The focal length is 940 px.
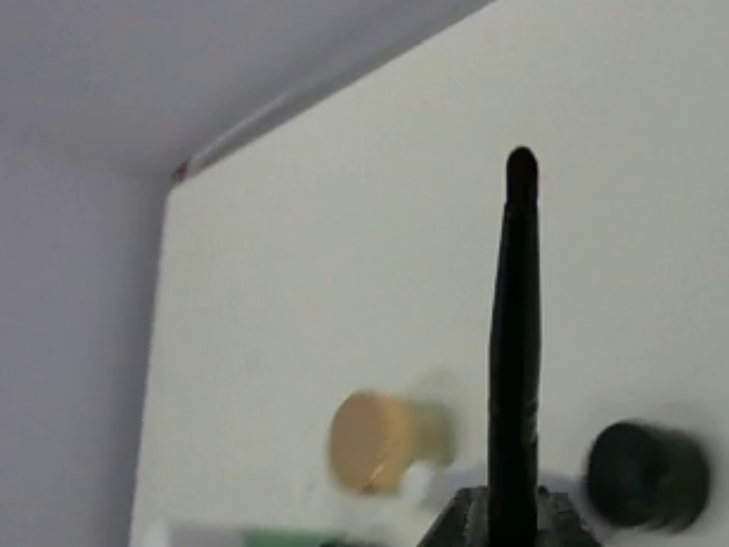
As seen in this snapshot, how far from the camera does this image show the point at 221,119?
2.930 ft

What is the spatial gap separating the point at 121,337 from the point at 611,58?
53.5cm

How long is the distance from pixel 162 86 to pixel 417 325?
42.2 cm

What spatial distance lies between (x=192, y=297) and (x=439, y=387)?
1.220 ft

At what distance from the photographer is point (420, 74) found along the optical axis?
2.099 ft

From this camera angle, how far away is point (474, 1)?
0.614 meters

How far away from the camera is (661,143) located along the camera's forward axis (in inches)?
17.50

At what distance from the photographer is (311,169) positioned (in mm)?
732

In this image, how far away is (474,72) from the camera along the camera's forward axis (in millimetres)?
588

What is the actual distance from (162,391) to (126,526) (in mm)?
122

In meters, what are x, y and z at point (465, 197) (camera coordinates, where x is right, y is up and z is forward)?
(0.061, 0.045, 0.564)

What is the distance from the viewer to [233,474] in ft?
2.346

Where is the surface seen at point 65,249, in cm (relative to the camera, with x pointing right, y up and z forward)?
(-25.2, 1.7, 85.1)

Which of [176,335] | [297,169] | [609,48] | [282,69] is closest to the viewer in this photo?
[609,48]

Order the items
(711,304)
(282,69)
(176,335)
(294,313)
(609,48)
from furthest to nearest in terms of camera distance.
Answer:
(176,335) > (282,69) > (294,313) > (609,48) > (711,304)

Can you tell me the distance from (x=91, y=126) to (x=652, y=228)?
1.929 feet

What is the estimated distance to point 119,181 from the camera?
889 mm

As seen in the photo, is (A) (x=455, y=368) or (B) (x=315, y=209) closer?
(A) (x=455, y=368)

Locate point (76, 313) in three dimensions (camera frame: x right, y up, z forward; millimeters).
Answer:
(-243, -37, 846)

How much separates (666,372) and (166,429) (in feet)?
1.749

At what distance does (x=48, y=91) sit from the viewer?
85.6 centimetres

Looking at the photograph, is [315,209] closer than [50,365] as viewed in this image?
Yes

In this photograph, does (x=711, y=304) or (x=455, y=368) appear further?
(x=455, y=368)
